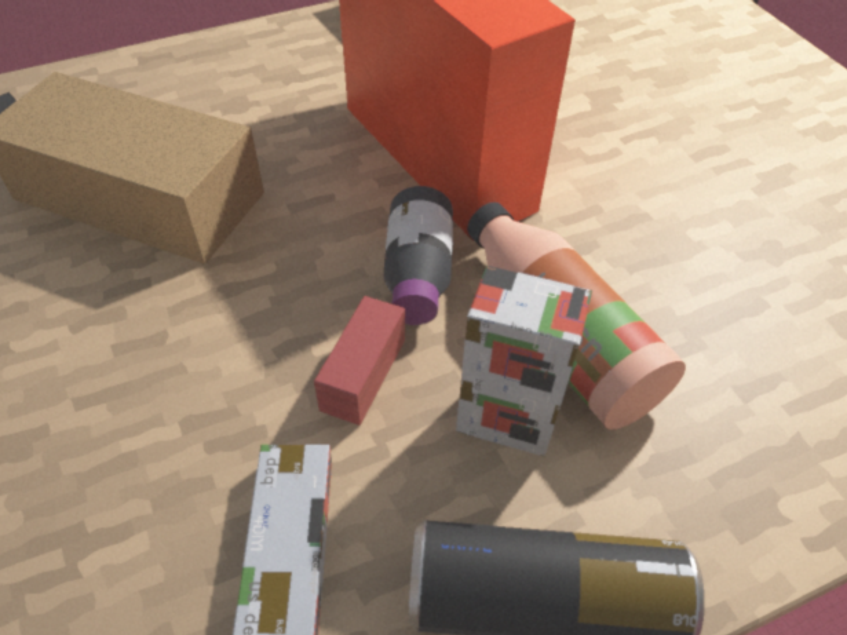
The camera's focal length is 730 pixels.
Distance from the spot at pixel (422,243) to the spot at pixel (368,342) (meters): 0.08 metres
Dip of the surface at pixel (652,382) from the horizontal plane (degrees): 90°
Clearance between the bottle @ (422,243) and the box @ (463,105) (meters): 0.01 metres
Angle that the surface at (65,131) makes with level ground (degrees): 0°
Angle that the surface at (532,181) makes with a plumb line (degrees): 0°
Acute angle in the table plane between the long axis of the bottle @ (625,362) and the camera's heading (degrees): 31°
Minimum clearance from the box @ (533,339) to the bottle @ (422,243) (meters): 0.05 metres
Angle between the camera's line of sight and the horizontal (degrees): 50°
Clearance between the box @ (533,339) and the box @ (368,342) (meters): 0.05 metres
